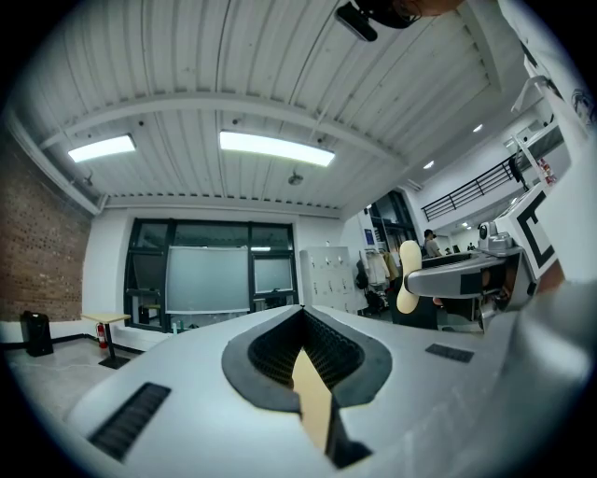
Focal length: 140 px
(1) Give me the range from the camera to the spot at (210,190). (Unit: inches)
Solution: Somewhere near 86.4 in.
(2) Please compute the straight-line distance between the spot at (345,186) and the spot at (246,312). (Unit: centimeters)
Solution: Around 302.3 cm.
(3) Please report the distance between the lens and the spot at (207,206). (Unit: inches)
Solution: Somewhere near 89.5 in.
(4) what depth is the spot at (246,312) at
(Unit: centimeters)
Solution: That's 236.0 cm.
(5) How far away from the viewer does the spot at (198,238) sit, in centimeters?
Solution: It's about 245.9 cm away.
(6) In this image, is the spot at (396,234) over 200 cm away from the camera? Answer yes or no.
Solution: Yes.
